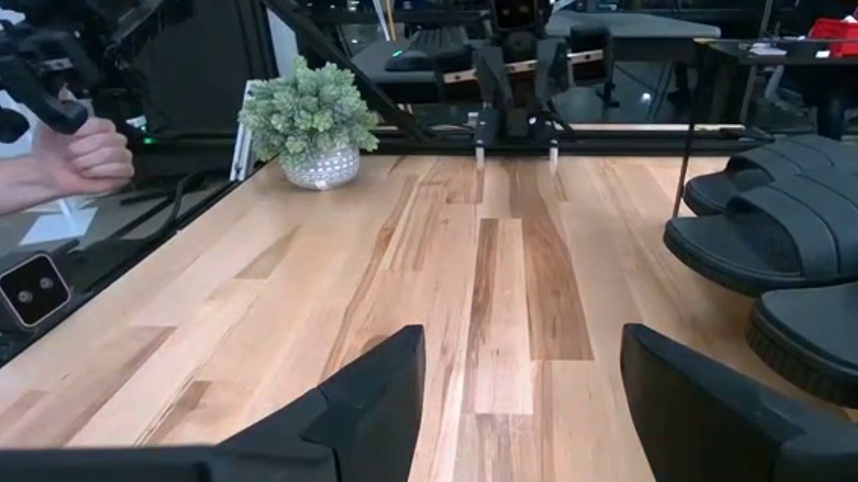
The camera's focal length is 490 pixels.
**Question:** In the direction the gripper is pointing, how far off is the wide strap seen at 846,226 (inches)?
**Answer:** 7.5 inches in the pointing direction.

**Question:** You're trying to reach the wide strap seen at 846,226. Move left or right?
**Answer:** Right for the wide strap seen at 846,226.

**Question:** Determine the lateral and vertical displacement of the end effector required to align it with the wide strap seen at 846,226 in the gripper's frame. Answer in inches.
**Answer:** You'd move 8.2 inches to the right and 1.1 inches down.

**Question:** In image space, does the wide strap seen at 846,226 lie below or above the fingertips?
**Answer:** The wide strap seen at 846,226 appears above the fingertips in the image.

